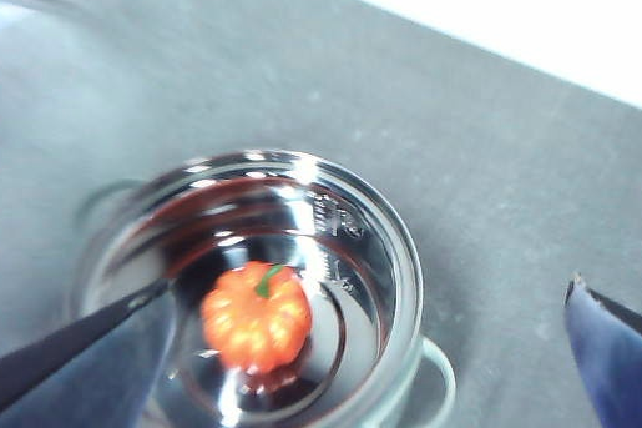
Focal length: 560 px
open gripper how much for the pumpkin?
Options: 112 mm | 163 mm | 77 mm
Answer: 77 mm
At what distance from the camera does the pot appear?
Options: 235 mm | 439 mm
Answer: 439 mm
